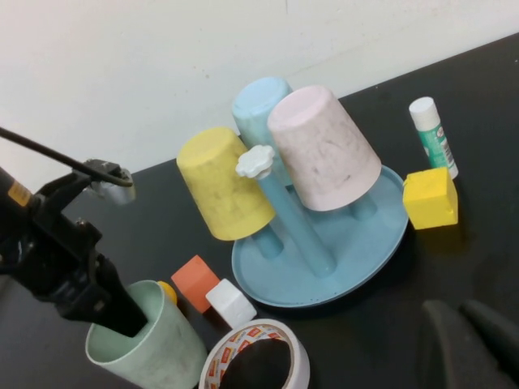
If this photo were printed on thin paper and viewed through the back against a light, would the light blue cup at column 256, row 100 appear to the left or right of the glue stick at column 424, row 113?

Right

When the wrist drifts right in the image from above the glue stick at column 424, row 113, is it going toward or away from the light blue cup at column 256, row 100?

Away from

If crop_x is updated from the pink cup at column 334, row 166's center x to the yellow cube at column 430, row 190's center x, does the crop move toward the left or right?

Right

Were the yellow cup at column 235, row 208 and the yellow cube at column 430, row 190 swapped, would the camera then see the yellow cube at column 430, row 190 to the left or right of the yellow cup at column 235, row 208?

Left

